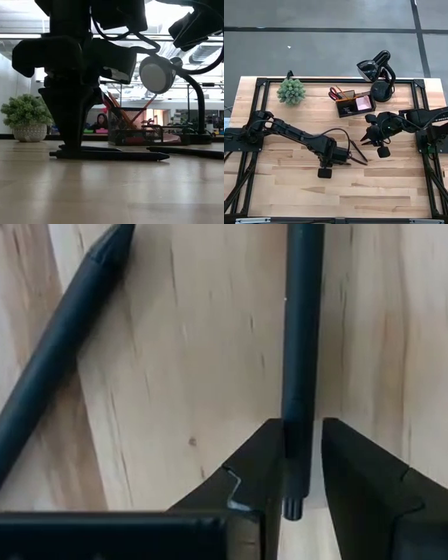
In the end effector frame, the vertical misalignment between the approach axis and the black pen located at (301,298) is 4.0 cm up.
The side offset from the fingertips to the black pen located at (301,298) works out to 0.3 cm to the left.
